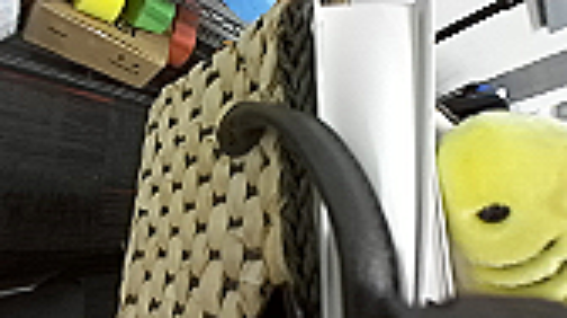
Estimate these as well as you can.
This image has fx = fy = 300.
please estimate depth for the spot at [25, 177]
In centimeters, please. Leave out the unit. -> 74.8
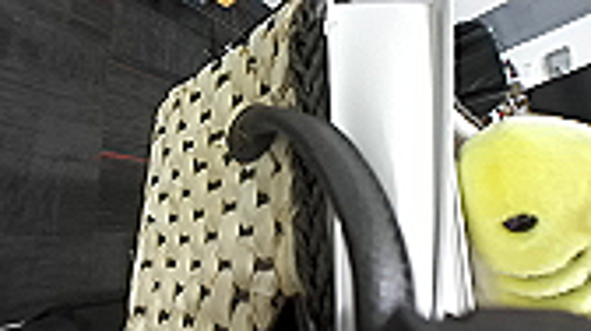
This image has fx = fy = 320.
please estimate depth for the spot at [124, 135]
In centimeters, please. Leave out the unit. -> 95.1
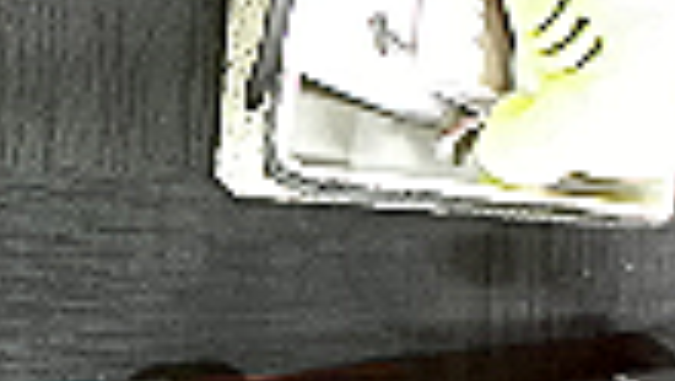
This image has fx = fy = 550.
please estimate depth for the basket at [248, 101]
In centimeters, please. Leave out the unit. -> 37.9
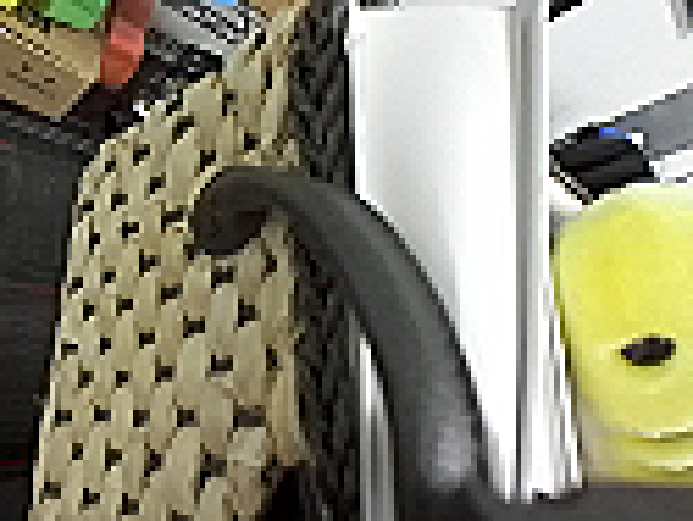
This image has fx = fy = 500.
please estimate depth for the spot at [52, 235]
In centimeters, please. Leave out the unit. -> 93.2
